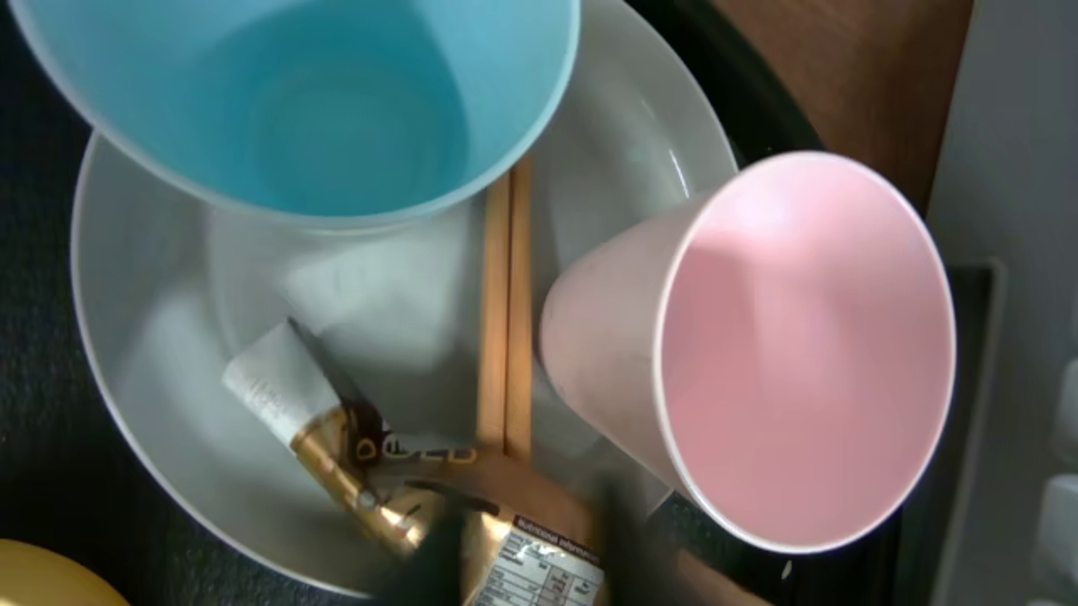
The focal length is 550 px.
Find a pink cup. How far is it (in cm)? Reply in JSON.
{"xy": [747, 337], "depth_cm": 15.8}
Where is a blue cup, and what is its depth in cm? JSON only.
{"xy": [330, 115], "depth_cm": 16.1}
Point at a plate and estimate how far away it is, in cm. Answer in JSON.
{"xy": [192, 275], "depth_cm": 14.6}
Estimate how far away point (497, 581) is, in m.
0.115
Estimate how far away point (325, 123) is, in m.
0.161
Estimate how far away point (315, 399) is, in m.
0.136
